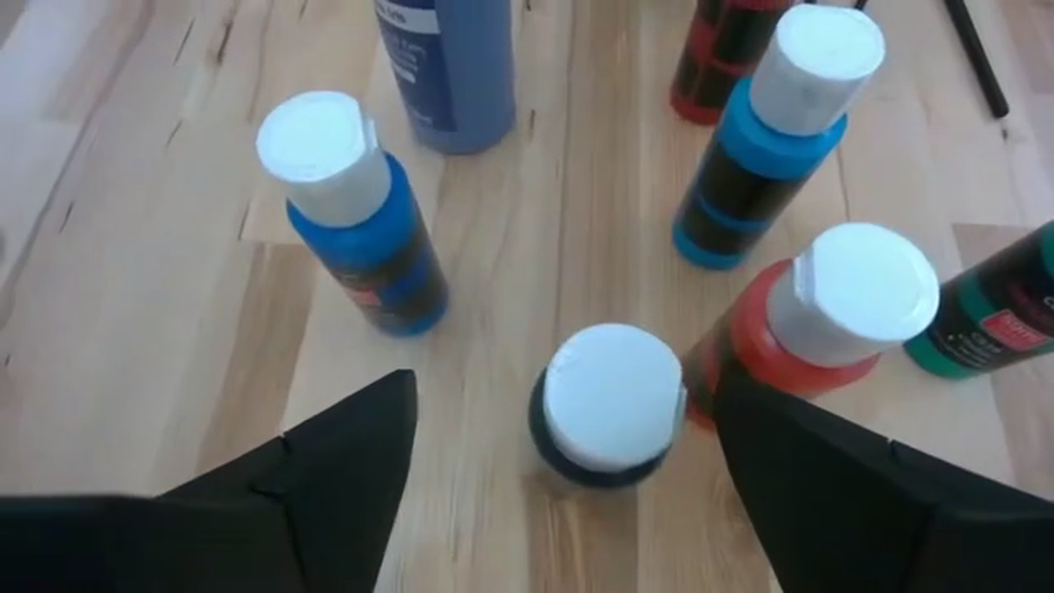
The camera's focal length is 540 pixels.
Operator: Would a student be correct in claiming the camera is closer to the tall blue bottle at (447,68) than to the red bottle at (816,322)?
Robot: no
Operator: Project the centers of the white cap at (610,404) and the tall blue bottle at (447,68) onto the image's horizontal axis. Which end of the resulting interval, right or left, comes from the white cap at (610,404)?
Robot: right
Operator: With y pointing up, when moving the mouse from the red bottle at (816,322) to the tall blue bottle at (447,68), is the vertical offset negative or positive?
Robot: positive
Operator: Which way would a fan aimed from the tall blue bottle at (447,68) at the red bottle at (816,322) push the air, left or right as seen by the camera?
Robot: right
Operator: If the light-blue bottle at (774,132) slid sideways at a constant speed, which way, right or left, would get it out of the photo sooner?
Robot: right
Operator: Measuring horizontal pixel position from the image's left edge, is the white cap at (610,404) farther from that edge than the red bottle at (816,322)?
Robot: no
